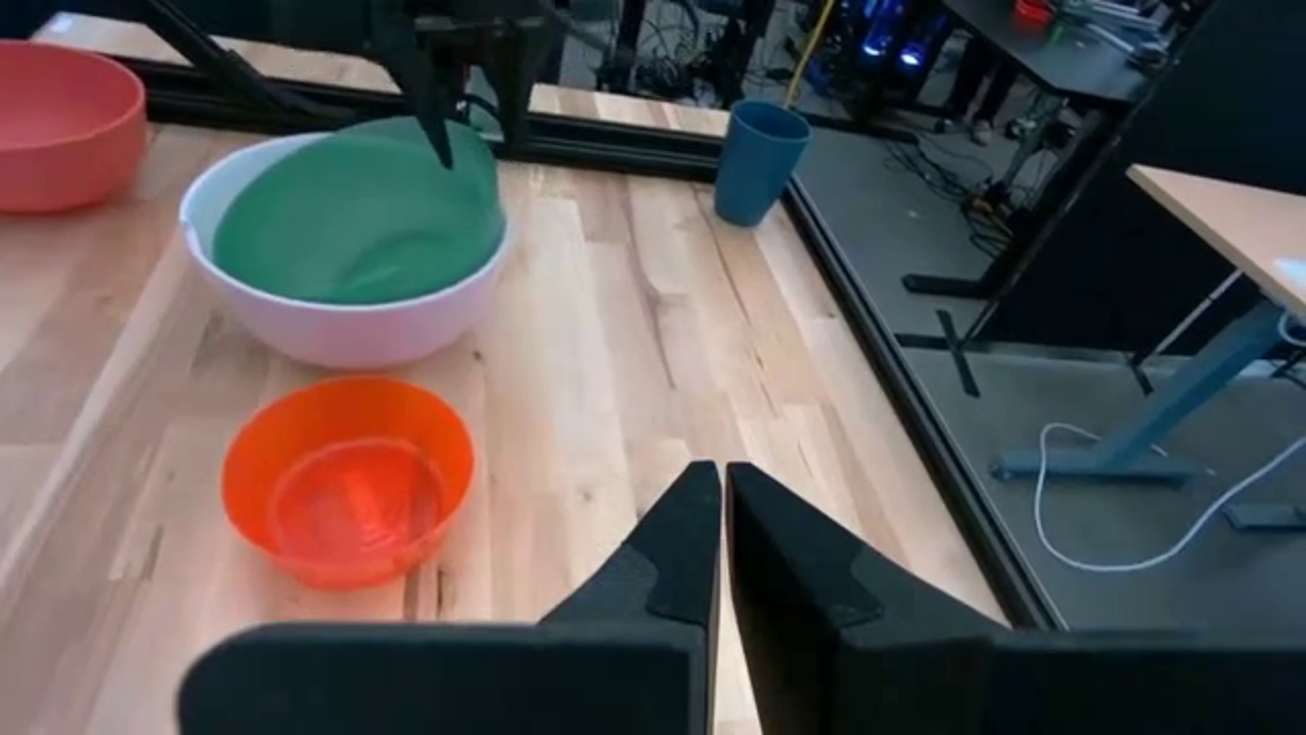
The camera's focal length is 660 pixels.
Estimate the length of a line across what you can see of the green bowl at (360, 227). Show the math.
Actual span: about 16.6 cm
Edge pixels: (216, 242), (497, 191)
Span in pixels = sqrt((497 - 216)^2 + (242 - 191)^2) = 286 px
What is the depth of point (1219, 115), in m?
1.761
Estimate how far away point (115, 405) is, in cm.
37.5
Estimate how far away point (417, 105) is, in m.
0.376
